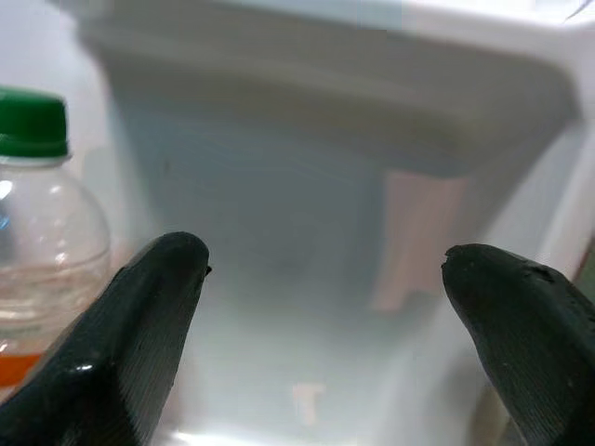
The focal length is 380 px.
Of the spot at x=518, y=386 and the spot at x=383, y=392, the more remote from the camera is the spot at x=383, y=392.
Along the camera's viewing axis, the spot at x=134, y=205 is 7 inches out.
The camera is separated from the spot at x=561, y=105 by 4 inches.
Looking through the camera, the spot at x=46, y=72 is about 6 inches away.
